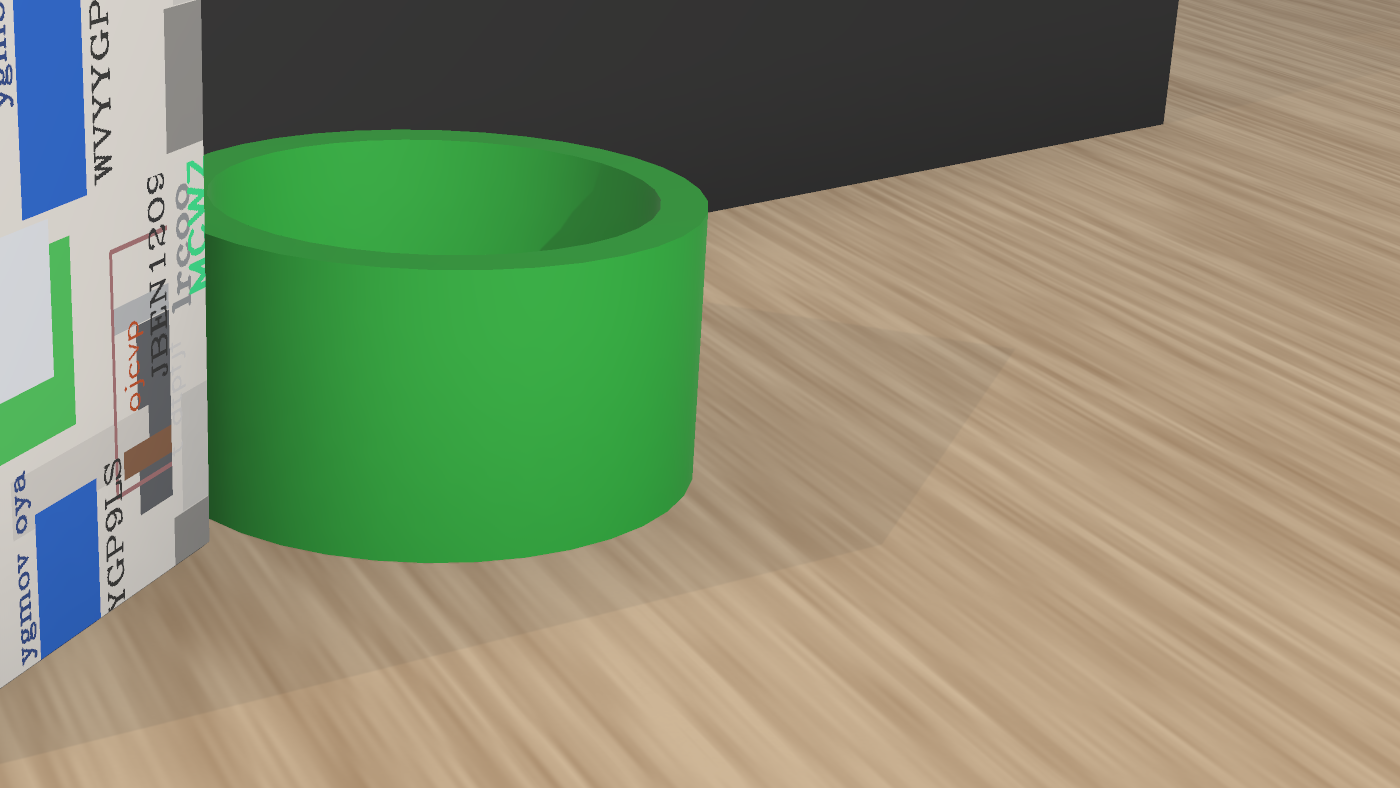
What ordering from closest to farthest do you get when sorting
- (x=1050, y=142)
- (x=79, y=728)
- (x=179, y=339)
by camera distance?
1. (x=79, y=728)
2. (x=179, y=339)
3. (x=1050, y=142)

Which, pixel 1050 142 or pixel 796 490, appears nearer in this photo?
pixel 796 490

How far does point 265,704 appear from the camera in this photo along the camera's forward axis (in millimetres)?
314

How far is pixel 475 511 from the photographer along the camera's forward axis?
14.18 inches

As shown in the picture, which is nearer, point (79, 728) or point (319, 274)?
point (79, 728)

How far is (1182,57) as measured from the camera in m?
0.810

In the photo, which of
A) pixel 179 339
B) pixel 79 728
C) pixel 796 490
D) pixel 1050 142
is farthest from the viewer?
pixel 1050 142

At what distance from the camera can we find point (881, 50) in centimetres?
60.2

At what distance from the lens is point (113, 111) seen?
317 millimetres

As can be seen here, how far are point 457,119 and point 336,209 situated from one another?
0.302 ft

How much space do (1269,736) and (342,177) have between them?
0.196 m

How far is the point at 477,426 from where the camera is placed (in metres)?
0.356

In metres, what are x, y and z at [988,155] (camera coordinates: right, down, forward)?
(0.081, -0.067, 0.646)

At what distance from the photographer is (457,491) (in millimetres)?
359

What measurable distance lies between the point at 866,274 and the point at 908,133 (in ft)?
0.332

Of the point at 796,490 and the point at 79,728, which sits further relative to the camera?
the point at 796,490

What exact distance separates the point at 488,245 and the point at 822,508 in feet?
0.281

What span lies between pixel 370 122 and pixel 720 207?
113 mm

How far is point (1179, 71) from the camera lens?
0.785m

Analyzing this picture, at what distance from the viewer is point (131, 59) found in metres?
0.319

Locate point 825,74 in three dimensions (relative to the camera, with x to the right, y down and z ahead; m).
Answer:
(0.032, -0.082, 0.589)

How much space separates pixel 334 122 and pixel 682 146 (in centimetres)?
10.4

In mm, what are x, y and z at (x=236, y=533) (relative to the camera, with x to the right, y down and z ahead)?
(-74, 22, 369)
